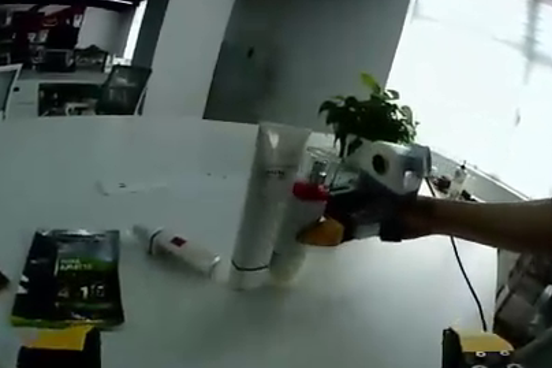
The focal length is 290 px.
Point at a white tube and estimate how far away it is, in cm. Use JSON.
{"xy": [282, 144], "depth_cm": 25.6}
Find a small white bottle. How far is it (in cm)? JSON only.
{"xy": [160, 240], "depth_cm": 31.5}
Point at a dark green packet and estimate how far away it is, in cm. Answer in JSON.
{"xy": [69, 283], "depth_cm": 23.0}
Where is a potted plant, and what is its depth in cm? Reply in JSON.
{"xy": [357, 121], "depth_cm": 97.7}
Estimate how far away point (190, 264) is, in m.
0.305
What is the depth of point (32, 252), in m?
0.240
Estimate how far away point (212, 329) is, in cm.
25.2
